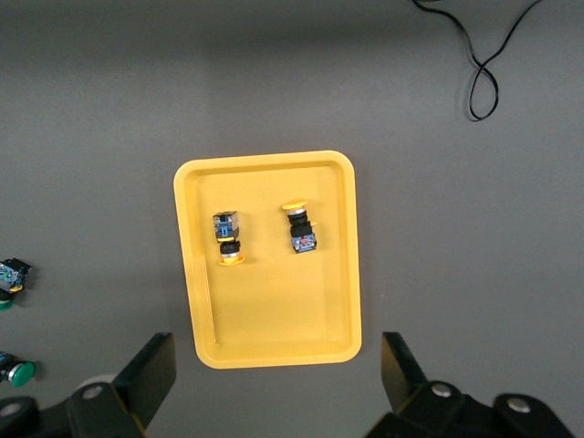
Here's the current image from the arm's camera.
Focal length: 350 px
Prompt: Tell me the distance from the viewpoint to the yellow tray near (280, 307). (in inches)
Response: About 22.8 in.

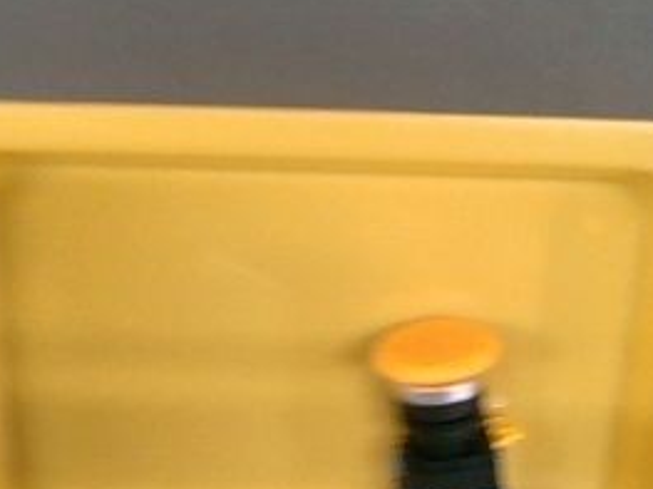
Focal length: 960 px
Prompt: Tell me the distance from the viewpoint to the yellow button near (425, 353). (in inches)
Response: About 12.0 in.

